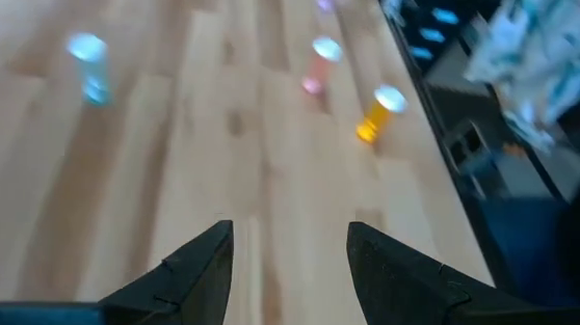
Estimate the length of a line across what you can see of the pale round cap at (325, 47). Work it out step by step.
Actual size: about 3.4 cm
Edges: (315, 40), (340, 57)
Apparent size = sqrt((340 - 315)^2 + (57 - 40)^2) = 30 px
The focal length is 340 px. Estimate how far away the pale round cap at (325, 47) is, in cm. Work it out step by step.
Depth = focal length * actual size / apparent size = 340 * 3.4 / 30 = 38.5 cm
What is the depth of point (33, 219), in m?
0.258
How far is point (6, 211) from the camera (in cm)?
25.7
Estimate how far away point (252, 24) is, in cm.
47.1
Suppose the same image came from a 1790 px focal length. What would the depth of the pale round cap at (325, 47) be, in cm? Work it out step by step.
Depth = focal length * actual size / apparent size = 1790 * 3.4 / 30 = 202.9 cm
